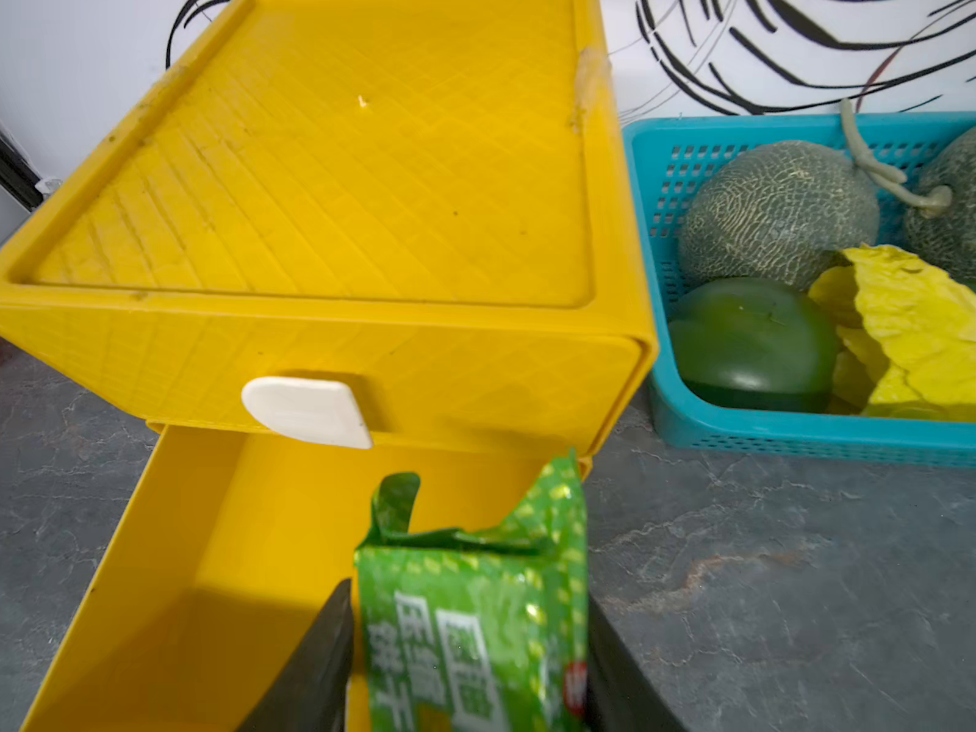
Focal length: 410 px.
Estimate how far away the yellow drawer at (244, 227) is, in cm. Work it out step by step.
Real span ≈ 17.9 cm
Opposite edges: (24, 227), (635, 227)
Span in pixels = 635 - 24 = 611 px
Depth = focal length × real span / span in pixels = 410 × 17.9 / 611 = 12.0 cm
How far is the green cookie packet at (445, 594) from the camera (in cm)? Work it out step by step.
Real span ≈ 3.8 cm
Opposite edges: (360, 596), (587, 592)
Span in pixels = √((587 - 360)² + (596 - 592)²) = 227 px
Depth = focal length × real span / span in pixels = 410 × 3.8 / 227 = 6.9 cm
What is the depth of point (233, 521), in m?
0.22
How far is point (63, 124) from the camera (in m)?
0.50
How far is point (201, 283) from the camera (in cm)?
11.0
